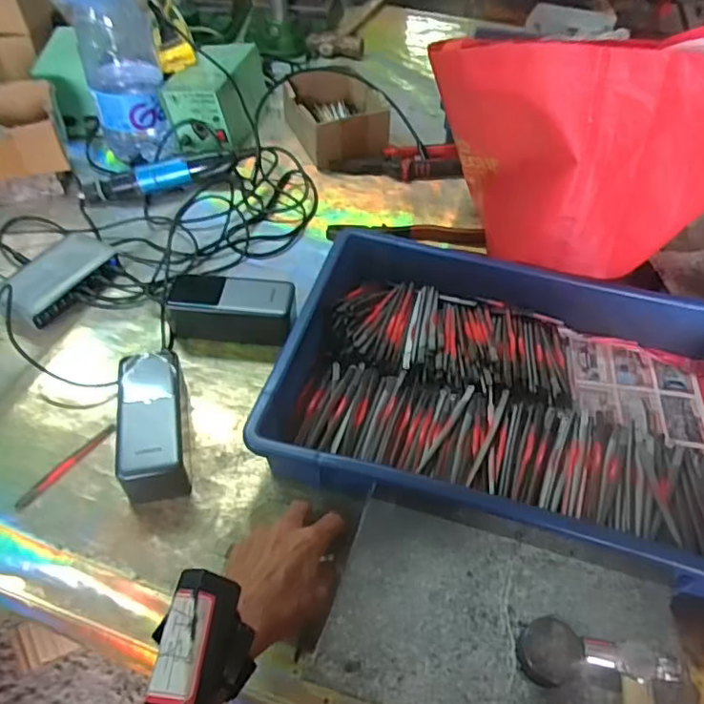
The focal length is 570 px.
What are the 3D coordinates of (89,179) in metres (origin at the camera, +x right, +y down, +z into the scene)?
(-0.360, -0.236, 0.784)

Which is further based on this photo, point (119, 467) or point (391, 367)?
point (391, 367)

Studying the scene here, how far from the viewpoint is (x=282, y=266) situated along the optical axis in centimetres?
69.7

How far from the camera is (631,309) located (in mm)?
596

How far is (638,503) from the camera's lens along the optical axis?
47.2 cm

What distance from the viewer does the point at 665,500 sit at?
0.471 meters

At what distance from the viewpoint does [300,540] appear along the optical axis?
0.407 metres

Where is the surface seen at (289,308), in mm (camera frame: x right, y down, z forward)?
(-64, -45, 590)

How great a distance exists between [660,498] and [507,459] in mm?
126

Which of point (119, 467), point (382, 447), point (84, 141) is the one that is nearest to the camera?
point (119, 467)

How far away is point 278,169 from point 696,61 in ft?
1.640

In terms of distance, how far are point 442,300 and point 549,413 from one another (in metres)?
0.173

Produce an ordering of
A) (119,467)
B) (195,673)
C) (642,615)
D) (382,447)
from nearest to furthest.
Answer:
1. (195,673)
2. (642,615)
3. (119,467)
4. (382,447)

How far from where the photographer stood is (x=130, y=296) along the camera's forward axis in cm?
64.3

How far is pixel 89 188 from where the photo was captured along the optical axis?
0.739 meters

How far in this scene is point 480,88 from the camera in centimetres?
55.7

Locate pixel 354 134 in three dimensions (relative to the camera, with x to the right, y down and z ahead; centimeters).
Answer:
(0.3, -29.8, 78.2)

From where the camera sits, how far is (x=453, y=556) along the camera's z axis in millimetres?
420

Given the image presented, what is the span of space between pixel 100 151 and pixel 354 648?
76.5cm

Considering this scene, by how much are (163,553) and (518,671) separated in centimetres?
28.4

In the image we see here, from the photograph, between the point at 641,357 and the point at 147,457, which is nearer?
the point at 147,457

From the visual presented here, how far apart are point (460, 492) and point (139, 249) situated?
18.59 inches

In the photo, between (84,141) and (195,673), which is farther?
(84,141)
